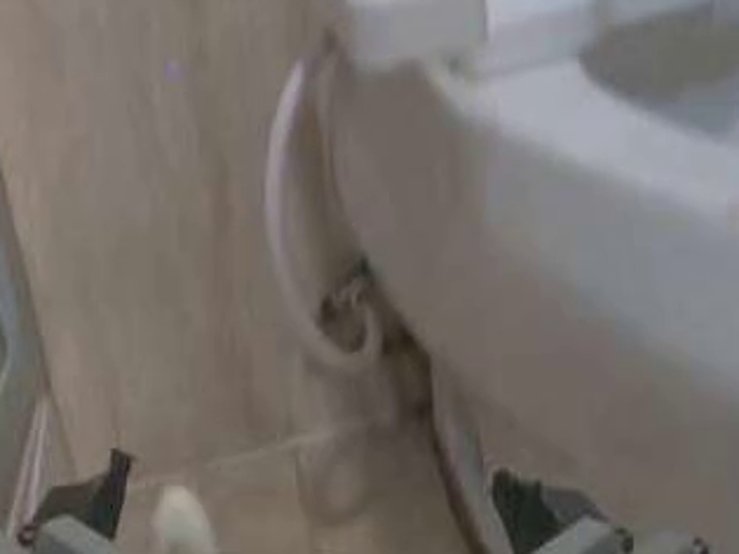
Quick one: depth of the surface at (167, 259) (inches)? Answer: 30.7 inches
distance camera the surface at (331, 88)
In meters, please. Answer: 0.668 meters
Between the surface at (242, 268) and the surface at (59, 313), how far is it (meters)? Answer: 0.195 meters
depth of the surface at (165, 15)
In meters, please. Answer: 0.738 meters
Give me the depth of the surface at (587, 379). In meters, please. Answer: 0.399 meters
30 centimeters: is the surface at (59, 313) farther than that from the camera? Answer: yes
